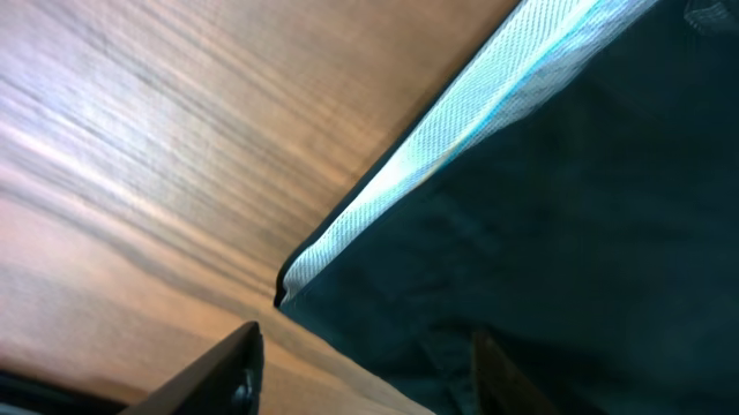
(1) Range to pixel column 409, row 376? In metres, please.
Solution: 0.229
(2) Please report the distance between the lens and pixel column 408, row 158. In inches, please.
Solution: 6.3
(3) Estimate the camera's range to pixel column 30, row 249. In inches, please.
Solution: 7.0
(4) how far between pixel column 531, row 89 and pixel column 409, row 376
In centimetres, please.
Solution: 17.6
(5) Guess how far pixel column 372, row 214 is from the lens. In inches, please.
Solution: 6.8
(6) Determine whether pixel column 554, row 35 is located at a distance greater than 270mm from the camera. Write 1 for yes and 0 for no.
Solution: 0
